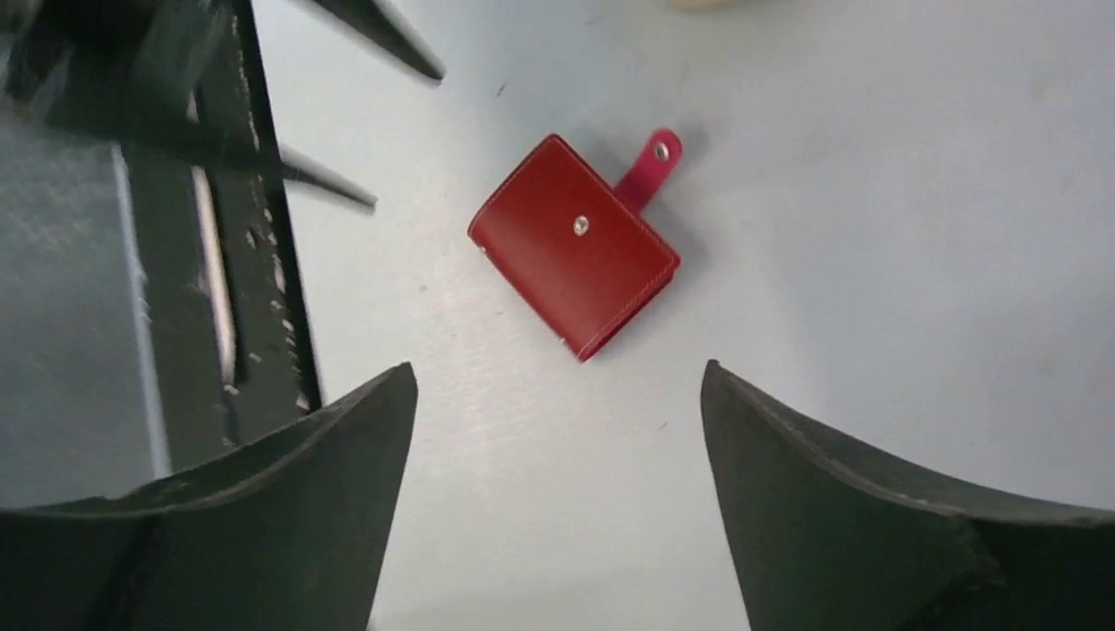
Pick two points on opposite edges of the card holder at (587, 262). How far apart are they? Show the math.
Actual size ~ 12.0 cm
Opposite edges: (520, 293), (680, 141)
Size in the image = sqrt((680 - 520)**2 + (293 - 141)**2) = 221 px
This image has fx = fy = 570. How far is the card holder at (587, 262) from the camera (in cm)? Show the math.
Distance = focal length * actual size / size in the image = 570 * 12.0 / 221 = 31.0 cm
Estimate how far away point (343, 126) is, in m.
0.386
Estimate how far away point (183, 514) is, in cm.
5.8
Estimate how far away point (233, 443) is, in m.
0.379
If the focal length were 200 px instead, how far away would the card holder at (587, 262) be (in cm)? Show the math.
Distance = focal length * actual size / size in the image = 200 * 12.0 / 221 = 10.9 cm
